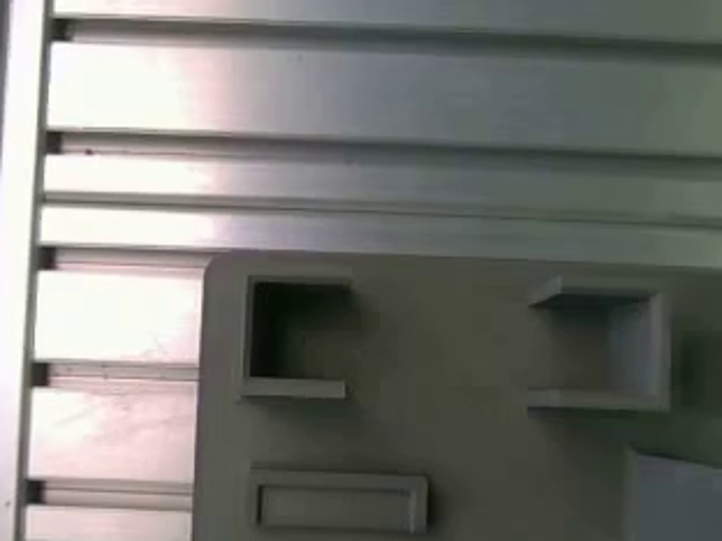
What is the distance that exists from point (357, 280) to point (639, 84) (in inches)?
4.73

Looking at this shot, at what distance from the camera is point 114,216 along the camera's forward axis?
31.3 centimetres

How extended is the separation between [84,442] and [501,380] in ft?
0.463

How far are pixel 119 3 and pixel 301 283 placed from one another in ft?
0.423

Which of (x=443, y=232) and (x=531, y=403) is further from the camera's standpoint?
(x=443, y=232)

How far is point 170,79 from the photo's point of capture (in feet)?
1.048

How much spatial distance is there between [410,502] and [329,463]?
30mm

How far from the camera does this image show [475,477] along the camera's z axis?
300 millimetres

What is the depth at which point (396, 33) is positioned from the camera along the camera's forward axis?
0.326 meters

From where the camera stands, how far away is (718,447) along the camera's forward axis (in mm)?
307

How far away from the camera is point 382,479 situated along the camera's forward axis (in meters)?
0.287

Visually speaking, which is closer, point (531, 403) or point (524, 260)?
point (531, 403)

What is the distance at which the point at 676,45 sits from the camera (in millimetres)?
332

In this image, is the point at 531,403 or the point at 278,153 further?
the point at 278,153

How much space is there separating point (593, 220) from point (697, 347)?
5.5cm

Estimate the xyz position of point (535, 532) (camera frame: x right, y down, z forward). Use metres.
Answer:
(0.057, 0.086, 0.299)

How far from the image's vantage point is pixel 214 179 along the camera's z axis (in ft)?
1.038

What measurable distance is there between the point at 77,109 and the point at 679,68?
0.208 metres

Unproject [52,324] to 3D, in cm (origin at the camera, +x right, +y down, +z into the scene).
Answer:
(-10.5, 1.8, 30.6)

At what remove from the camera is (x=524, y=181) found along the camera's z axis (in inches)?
12.69

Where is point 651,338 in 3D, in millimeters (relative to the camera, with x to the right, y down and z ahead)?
(84, 20, 271)
